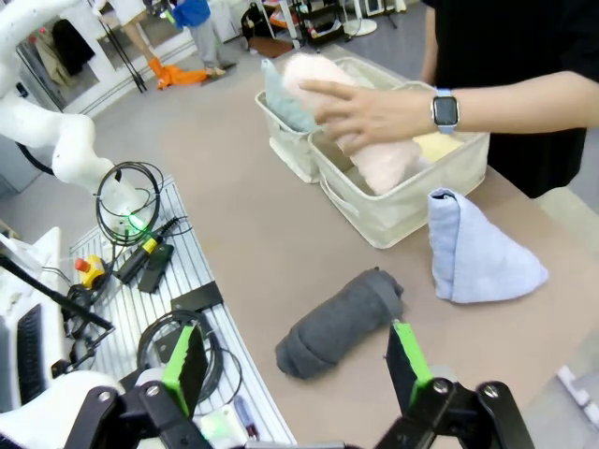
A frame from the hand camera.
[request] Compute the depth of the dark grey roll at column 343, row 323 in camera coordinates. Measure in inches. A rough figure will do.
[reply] around 18 inches
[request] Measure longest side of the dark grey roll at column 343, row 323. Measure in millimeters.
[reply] around 215 millimeters
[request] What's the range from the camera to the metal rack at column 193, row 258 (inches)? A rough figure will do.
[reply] around 35 inches
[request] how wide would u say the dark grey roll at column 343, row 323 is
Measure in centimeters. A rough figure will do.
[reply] around 8 centimeters
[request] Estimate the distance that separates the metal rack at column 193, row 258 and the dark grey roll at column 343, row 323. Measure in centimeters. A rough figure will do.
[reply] around 55 centimeters
